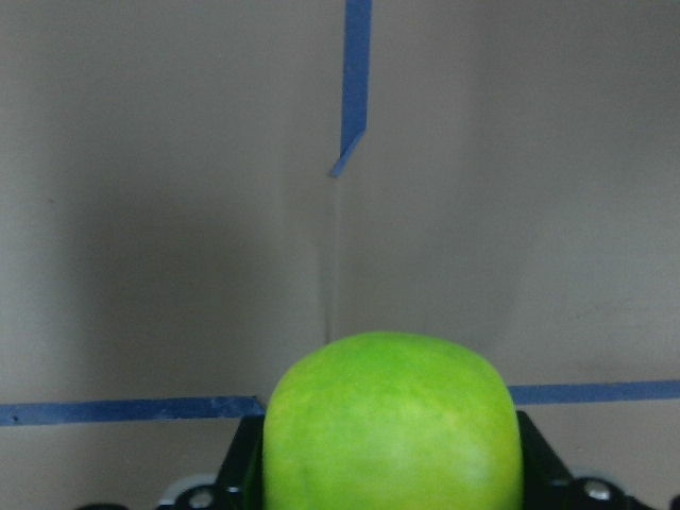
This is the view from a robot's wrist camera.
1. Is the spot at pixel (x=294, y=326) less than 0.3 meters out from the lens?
yes
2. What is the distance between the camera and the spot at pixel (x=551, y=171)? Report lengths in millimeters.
~195 millimeters
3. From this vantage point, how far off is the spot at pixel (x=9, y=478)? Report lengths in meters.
~0.199 meters
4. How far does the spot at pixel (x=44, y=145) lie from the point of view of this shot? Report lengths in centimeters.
~17.3 centimeters
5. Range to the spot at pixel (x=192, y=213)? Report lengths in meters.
~0.184 meters
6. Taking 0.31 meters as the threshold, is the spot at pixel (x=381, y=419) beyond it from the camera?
no
